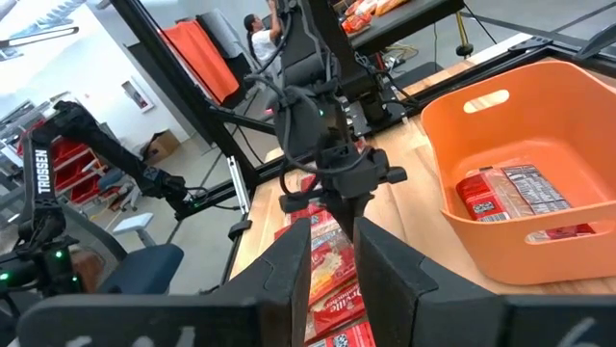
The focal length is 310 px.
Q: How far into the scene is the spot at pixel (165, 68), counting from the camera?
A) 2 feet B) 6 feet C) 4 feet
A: A
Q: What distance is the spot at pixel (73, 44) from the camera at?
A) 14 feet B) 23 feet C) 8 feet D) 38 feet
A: A
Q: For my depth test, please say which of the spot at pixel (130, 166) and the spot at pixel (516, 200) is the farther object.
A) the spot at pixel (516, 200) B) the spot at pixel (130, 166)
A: B
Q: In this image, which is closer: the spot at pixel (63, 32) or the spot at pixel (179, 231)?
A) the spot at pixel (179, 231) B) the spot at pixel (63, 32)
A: A
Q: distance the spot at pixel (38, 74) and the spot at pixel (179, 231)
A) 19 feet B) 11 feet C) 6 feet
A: B
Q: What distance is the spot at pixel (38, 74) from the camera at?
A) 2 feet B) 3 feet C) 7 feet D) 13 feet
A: D
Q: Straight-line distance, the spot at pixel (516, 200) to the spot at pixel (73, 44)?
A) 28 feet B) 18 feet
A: B
